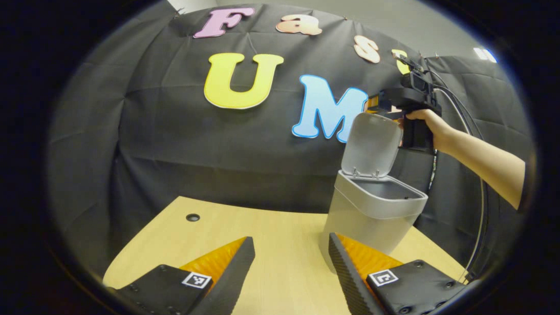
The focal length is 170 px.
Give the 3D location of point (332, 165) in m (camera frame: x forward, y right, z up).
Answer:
(0.722, 0.240, -0.041)

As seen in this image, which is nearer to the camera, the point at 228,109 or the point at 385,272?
the point at 385,272

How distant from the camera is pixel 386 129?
0.424m

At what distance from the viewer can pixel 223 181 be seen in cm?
69.6

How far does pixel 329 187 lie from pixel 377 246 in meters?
0.452

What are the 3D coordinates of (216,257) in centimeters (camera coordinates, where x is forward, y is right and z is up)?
(9.2, -4.8, -8.2)

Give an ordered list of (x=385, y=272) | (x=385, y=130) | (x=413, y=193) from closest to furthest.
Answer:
(x=385, y=272) → (x=413, y=193) → (x=385, y=130)

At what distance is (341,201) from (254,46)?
791 millimetres

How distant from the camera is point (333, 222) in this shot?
419 mm

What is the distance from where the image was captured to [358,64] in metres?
0.640

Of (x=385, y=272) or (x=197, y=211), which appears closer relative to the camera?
(x=385, y=272)

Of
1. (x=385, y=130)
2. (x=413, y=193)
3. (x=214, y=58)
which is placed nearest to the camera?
(x=413, y=193)

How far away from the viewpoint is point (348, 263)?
8.1 centimetres

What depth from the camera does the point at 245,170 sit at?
0.698 m

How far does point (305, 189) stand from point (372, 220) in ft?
1.520

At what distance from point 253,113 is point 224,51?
0.389 metres

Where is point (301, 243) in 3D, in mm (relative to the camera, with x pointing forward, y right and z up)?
(490, 74, -333)

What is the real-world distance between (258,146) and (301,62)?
473mm

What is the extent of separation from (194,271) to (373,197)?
0.328m

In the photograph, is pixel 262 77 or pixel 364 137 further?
pixel 262 77

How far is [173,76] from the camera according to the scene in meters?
0.568

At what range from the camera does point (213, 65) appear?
0.588m

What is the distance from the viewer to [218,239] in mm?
448
